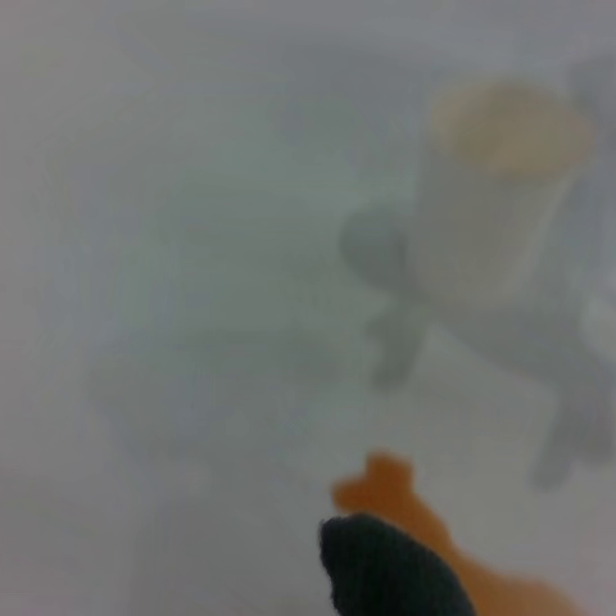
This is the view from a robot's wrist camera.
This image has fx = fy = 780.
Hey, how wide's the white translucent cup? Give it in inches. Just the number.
2.1
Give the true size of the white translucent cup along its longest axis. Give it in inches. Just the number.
4.0
